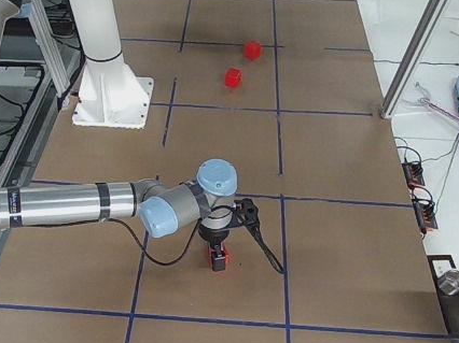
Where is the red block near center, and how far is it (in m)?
(233, 76), 1.518 m
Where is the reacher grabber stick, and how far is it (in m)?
(426, 100), 1.641 m
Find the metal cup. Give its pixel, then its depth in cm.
(450, 282), 108.5 cm
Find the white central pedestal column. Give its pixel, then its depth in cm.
(110, 95), 137.6 cm
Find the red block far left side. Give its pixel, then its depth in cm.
(252, 48), 162.1 cm
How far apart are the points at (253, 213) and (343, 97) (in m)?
0.858
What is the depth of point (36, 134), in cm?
255.7
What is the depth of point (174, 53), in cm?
165.9
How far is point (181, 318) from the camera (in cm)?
101.9
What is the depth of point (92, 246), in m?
1.137
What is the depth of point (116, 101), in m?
1.420
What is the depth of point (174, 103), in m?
1.490
